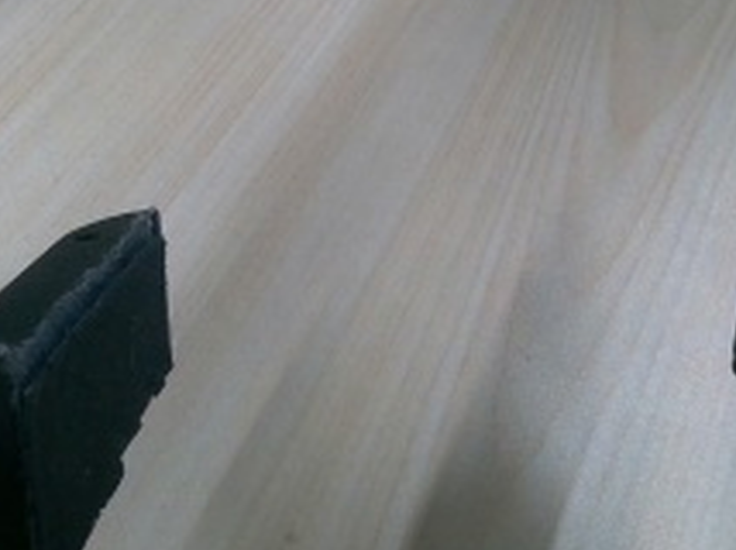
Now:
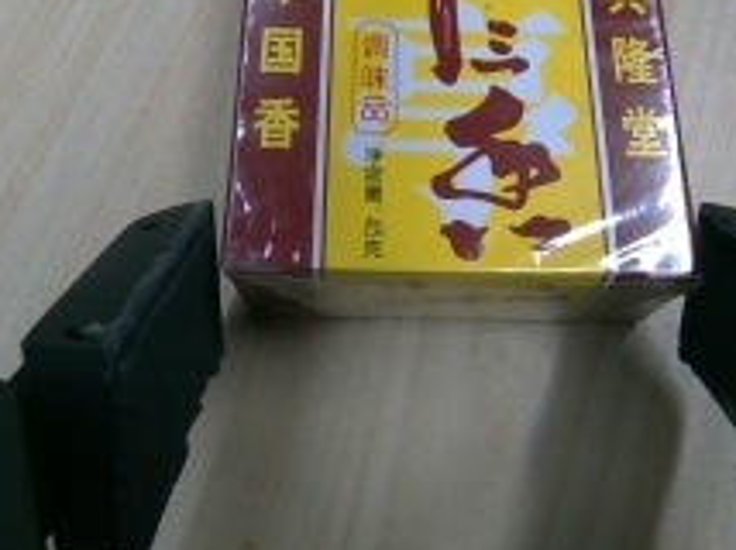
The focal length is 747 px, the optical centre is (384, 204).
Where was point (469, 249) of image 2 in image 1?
moved
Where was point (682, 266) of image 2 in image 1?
moved
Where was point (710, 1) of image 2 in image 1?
[709, 163]
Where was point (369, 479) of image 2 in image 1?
[398, 496]
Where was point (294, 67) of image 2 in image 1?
moved
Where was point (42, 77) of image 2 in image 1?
[177, 140]
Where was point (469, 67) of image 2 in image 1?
moved
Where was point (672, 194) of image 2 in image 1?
moved
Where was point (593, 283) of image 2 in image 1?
moved
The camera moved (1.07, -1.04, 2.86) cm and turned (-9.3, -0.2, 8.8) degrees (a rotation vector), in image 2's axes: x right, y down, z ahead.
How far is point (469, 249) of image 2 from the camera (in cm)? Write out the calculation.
Same point in image 1: it moved, so can't triangulate
Estimated depth ≈ 9.0 cm
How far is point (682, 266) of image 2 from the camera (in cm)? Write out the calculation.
Same point in image 1: it moved, so can't triangulate
Estimated depth ≈ 7.8 cm
